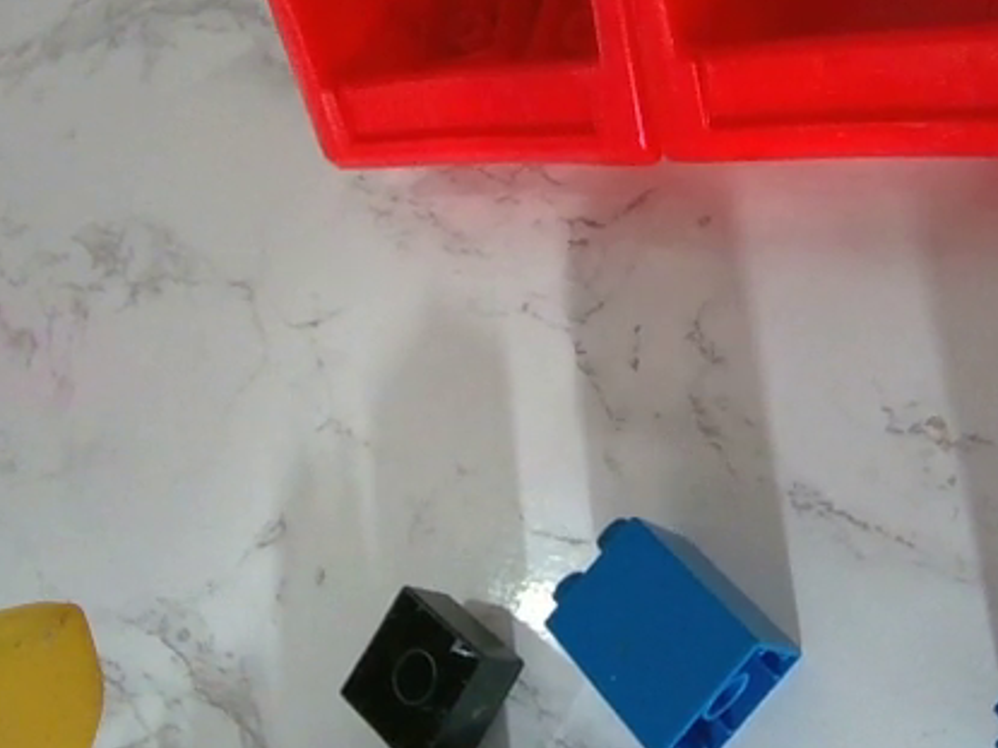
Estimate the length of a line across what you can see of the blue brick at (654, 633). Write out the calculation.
Real size ~ 4.9 cm
Edge pixels: (587, 569), (745, 720)
Apparent size = sqrt((745 - 587)**2 + (720 - 569)**2) = 219 px
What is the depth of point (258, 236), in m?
0.358
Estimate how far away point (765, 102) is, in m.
0.224
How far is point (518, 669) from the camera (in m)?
0.235
